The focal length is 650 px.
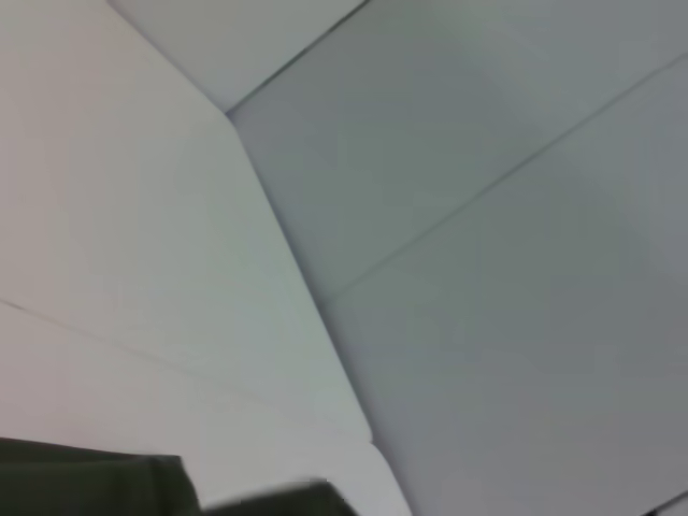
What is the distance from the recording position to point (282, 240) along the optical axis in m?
0.888

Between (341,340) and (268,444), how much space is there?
1.085ft

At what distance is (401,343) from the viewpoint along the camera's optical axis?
0.783m

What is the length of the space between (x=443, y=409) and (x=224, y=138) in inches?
19.51

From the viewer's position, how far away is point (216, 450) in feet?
1.421

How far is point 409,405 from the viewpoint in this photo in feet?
2.458

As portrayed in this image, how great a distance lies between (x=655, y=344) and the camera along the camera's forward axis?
0.656 m

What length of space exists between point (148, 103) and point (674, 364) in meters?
0.619

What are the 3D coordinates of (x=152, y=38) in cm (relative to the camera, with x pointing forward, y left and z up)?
(90.9, 25.4, 30.9)

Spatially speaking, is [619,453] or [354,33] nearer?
[619,453]

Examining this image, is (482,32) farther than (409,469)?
Yes

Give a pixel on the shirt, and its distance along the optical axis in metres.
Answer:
(87, 477), 0.296 metres

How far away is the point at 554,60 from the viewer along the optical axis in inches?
32.72

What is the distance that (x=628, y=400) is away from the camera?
64.8 cm

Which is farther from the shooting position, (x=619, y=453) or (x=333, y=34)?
(x=333, y=34)

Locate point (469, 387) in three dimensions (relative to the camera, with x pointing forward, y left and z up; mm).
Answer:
(725, -146, -138)

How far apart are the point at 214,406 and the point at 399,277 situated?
400 millimetres

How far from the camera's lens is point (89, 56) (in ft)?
2.228
